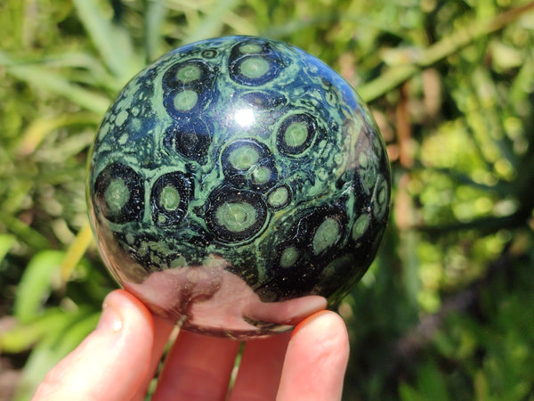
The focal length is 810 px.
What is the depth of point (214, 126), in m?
0.199
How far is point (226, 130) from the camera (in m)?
0.198
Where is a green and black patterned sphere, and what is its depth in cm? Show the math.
Position in the image: (238, 186)
Edges: (88, 189), (387, 184)
Span in pixels = sqrt((387 - 88)^2 + (189 - 184)^2) = 299 px
Physical span: about 7.5 cm
Depth = focal length * physical span / span in pixels = 810 * 7.5 / 299 = 20.3 cm
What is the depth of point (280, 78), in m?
0.208
